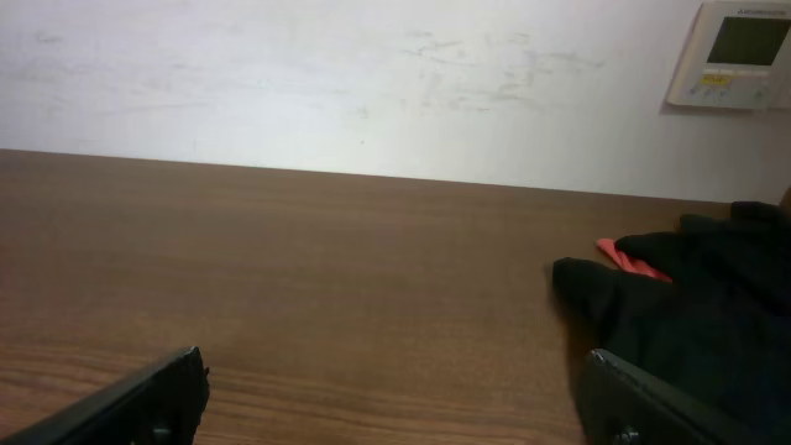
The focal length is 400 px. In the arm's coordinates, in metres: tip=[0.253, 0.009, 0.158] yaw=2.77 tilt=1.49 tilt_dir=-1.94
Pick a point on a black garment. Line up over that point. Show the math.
Black garment: pixel (698, 328)
Where the gripper would land: below the picture
Offset right in the picture ≈ 0.250 m
Offset up in the picture ≈ 0.173 m
Picture right, in the arm's axes = (cos(yaw), sin(yaw)) = (cos(2.77), sin(2.77)) = (-0.932, 0.363)
Picture up, in the arm's axes = (-sin(yaw), cos(yaw)) = (-0.363, -0.932)
Move = offset right * picture right + offset up * picture up = 0.250 * (-0.932, 0.363) + 0.173 * (-0.363, -0.932) = (-0.296, -0.070) m
New position = tip + move = (0.253, 0.009) + (-0.296, -0.070) = (-0.043, -0.061) m
Distance to move = sqrt((-0.296)^2 + (-0.070)^2) = 0.304 m
Lined up before moving (within 0.02 m)? 0.304 >= 0.02, so no
